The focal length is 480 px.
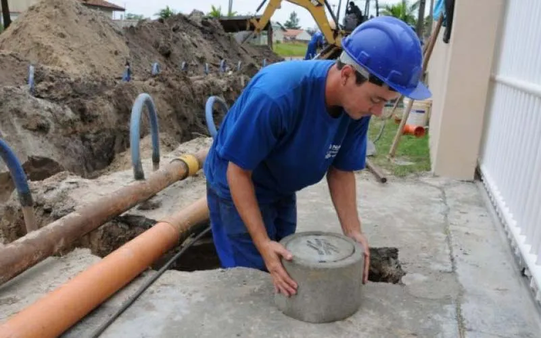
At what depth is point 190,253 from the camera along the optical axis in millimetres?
3936

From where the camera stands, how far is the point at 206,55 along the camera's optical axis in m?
18.1

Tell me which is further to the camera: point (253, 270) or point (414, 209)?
point (414, 209)

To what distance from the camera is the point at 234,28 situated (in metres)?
22.3

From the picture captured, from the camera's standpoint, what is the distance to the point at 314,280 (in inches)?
86.3

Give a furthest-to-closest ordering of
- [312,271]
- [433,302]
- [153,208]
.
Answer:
[153,208] → [433,302] → [312,271]

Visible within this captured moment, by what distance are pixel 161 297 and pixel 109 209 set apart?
1.04 meters

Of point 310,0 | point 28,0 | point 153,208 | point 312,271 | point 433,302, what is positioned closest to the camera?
point 312,271

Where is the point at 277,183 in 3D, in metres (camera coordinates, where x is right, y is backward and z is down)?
(0.04, -2.68, 0.08)

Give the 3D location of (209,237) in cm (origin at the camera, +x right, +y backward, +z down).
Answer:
(-48, -381, 54)

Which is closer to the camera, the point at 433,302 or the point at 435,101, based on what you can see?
the point at 433,302

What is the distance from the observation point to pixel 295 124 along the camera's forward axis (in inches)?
89.7

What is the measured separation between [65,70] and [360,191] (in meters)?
7.84

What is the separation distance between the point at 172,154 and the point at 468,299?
368 centimetres

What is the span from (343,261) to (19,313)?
147cm

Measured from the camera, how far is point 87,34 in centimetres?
1209

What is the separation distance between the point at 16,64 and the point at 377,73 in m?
8.41

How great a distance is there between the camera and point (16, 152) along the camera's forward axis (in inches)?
238

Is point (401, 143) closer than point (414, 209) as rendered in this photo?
No

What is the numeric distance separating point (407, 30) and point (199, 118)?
8698mm

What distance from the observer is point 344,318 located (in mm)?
2359

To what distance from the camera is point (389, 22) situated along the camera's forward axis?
2104 millimetres

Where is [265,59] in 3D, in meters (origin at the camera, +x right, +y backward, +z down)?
(-0.22, -20.94, -4.74)
